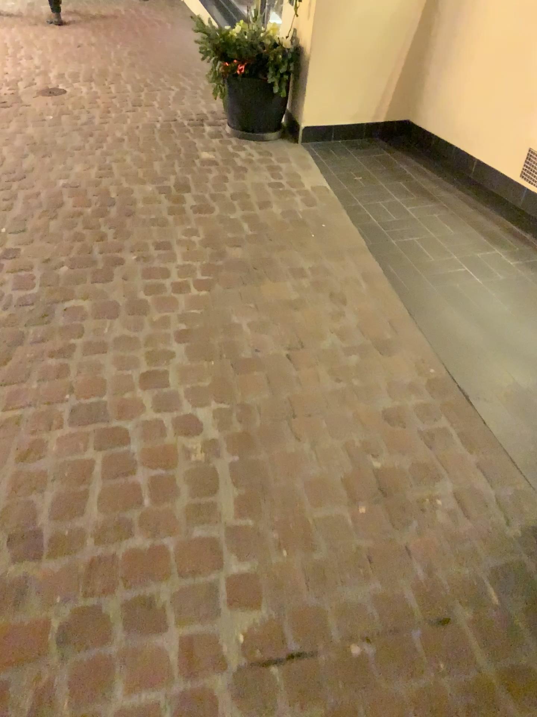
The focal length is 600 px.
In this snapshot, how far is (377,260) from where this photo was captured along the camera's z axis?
8.37ft

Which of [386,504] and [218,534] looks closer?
[218,534]

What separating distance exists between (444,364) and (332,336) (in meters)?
0.39

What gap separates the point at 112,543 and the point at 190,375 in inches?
24.8

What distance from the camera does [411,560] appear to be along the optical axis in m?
1.40

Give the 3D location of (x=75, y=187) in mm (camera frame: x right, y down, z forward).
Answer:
(-946, -803, 2938)

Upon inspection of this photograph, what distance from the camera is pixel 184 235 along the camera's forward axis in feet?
8.60

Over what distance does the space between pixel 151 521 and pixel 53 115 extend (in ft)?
10.6

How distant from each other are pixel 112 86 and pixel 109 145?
126cm

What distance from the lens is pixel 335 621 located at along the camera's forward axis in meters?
1.27

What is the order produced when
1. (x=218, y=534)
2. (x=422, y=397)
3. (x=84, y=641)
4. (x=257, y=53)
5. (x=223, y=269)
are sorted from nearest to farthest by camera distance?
(x=84, y=641) → (x=218, y=534) → (x=422, y=397) → (x=223, y=269) → (x=257, y=53)

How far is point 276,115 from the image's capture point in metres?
3.65

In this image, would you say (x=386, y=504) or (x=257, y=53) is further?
(x=257, y=53)

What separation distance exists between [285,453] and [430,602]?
526 mm

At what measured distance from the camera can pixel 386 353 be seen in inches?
80.1

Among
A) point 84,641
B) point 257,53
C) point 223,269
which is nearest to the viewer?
point 84,641

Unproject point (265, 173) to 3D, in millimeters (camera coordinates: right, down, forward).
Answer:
(-9, -965, 3250)

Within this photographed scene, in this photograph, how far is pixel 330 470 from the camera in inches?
63.1

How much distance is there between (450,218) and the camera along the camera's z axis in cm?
288

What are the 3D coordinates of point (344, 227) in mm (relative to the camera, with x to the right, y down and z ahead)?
(359, -580, 2793)

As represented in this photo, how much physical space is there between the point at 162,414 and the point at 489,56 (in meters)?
2.51

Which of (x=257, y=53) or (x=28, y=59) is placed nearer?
(x=257, y=53)

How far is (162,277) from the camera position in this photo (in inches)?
91.9
